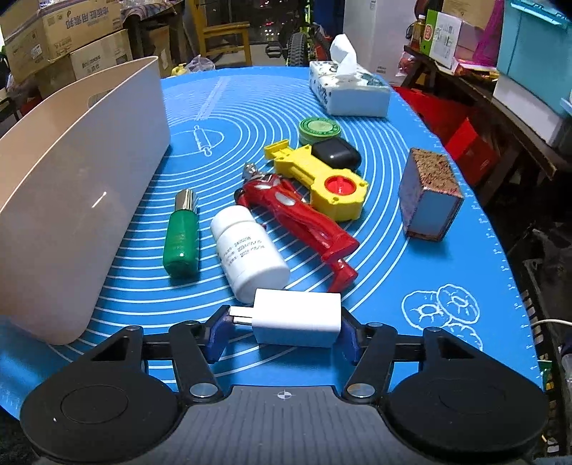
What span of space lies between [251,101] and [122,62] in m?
0.950

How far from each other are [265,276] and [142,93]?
197mm

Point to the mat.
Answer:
(411, 272)

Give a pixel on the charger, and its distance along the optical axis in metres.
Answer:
(296, 318), 0.121 metres

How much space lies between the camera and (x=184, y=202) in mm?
199

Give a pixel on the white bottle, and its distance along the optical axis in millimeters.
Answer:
(248, 250), 153 millimeters

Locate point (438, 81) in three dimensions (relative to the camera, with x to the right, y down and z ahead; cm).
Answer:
(67.4, -74.9, 84.3)

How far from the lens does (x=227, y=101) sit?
1.190 ft

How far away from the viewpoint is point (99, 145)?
0.461 feet

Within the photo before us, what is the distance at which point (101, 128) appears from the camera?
0.451 ft

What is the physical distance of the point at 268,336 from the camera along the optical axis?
0.431 feet

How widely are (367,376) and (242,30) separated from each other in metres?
2.001

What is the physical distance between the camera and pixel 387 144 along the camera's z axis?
0.944 ft

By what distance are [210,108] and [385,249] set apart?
0.323m

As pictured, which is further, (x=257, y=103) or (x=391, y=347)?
(x=257, y=103)

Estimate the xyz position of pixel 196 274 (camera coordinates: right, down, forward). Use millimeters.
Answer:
(-63, 16, 185)

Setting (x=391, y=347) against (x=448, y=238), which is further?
(x=448, y=238)

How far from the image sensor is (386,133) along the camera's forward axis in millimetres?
304

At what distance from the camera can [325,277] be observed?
0.184 meters

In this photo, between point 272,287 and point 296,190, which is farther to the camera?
point 296,190
